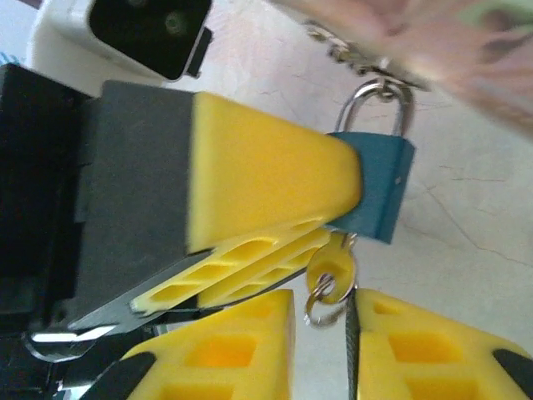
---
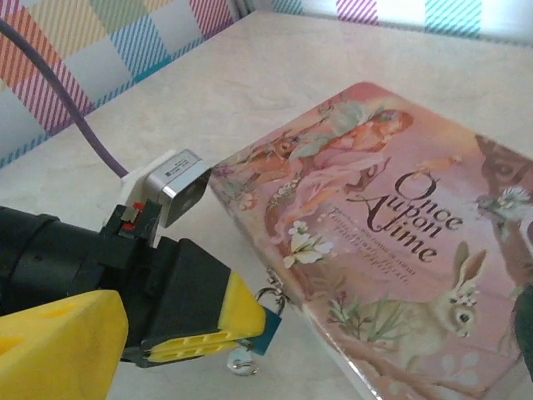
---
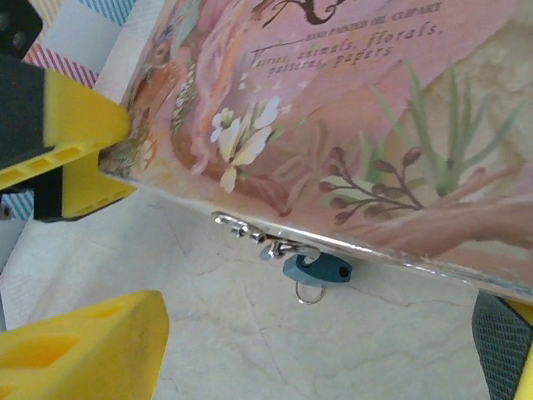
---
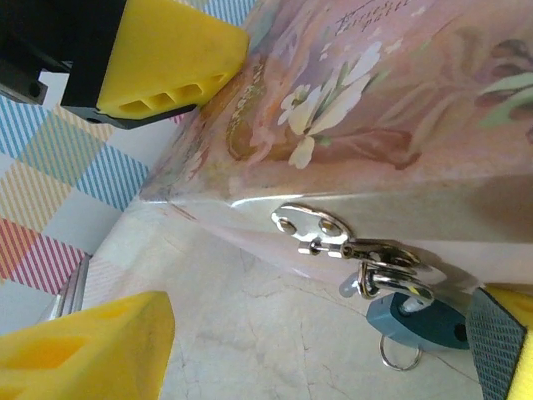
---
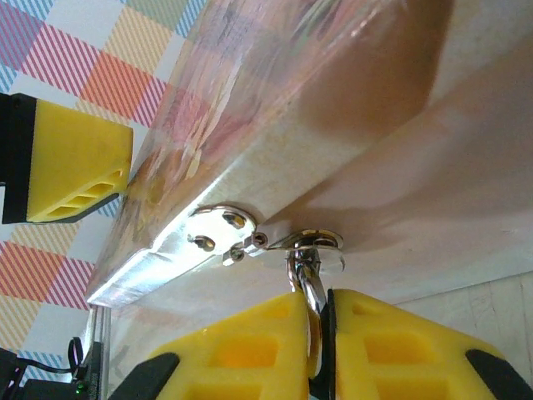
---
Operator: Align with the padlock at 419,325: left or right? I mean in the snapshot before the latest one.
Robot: Looks like right.
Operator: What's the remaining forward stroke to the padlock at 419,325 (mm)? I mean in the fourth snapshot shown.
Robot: Around 11 mm forward.
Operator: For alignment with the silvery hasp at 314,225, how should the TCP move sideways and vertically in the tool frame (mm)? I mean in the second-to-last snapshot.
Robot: Adjust 1 mm to the left and 24 mm up.
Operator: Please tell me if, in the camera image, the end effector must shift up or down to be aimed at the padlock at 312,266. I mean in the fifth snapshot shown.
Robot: Shift up.
